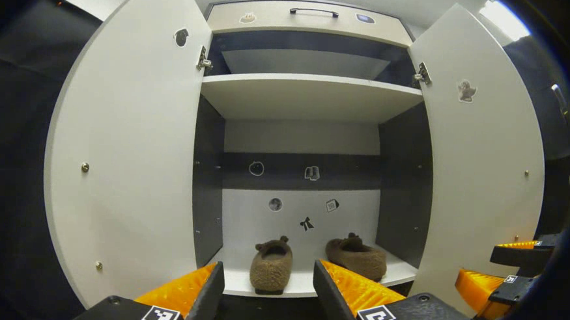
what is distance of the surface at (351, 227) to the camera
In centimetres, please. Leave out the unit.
63
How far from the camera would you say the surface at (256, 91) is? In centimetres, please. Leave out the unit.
45
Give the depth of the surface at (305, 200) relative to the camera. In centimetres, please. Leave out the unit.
63
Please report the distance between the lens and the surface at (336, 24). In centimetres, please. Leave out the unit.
39
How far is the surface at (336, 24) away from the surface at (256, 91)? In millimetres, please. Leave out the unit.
277
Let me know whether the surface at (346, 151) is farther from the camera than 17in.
yes
